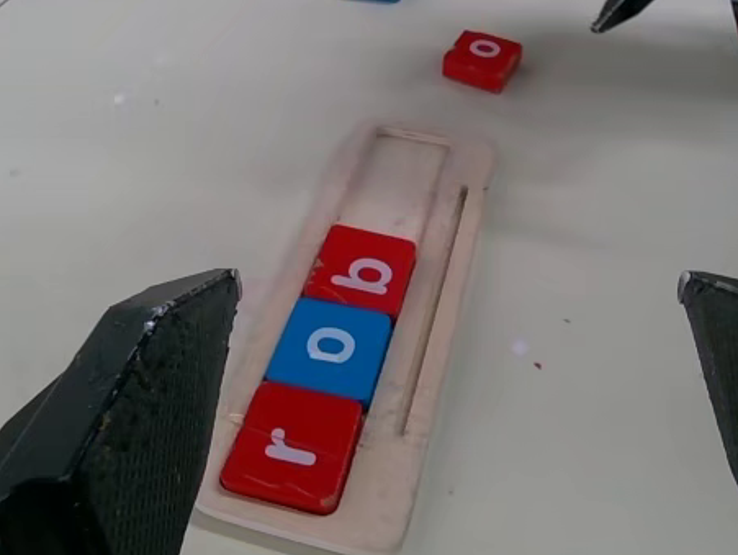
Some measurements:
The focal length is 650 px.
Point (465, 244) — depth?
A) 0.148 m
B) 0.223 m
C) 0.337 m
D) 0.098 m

B)

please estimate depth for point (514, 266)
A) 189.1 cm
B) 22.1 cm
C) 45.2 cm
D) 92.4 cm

B)

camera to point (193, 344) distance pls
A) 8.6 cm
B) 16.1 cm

A)

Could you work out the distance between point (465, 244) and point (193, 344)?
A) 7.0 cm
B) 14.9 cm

B)

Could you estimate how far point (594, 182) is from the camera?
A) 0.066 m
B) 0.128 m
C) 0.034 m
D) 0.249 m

D)

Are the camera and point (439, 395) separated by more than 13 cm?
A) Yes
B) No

A)

